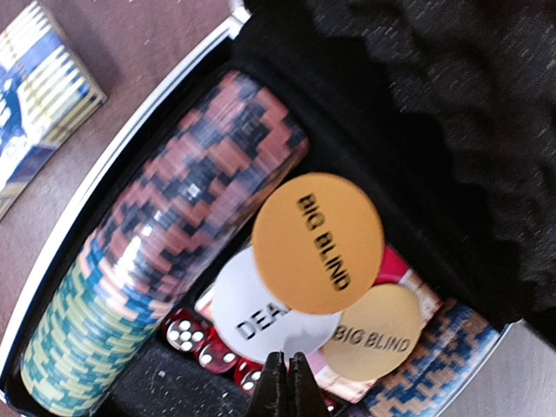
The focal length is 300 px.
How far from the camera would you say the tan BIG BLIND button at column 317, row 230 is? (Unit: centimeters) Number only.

9.8

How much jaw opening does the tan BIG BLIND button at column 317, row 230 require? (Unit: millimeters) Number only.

46

